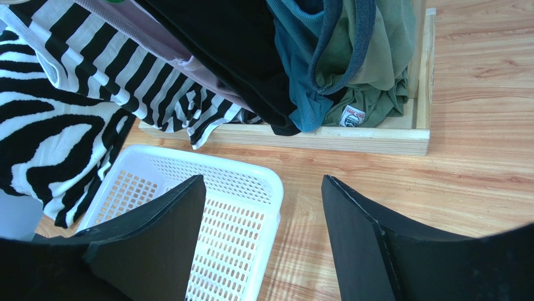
<question>How much left-right adjustment before the fingers are lined up with the basket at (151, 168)?</question>
<answer>Left 220 mm.</answer>
<question>How far back from the lens is the basket?</question>
<answer>525 mm.</answer>
<question>Would the gripper still be short of the mauve garment at (125, 15) after advancing 400 mm in the direction it points?</question>
<answer>No.</answer>
